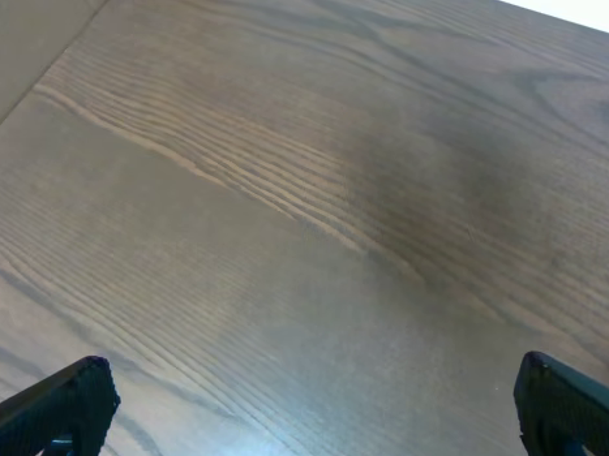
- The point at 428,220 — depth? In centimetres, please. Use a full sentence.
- From where the picture was taken, the point at 428,220 is about 41.0 centimetres away.
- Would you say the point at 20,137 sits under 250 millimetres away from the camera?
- no
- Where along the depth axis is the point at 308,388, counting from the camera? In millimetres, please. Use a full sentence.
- The point at 308,388 lies at roughly 368 millimetres from the camera.
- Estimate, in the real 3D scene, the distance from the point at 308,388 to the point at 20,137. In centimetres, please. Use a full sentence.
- The distance of the point at 308,388 from the point at 20,137 is about 43.3 centimetres.
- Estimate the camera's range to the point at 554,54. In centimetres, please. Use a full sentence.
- In this image, the depth of the point at 554,54 is roughly 46.1 centimetres.
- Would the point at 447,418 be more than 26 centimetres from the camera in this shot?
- yes
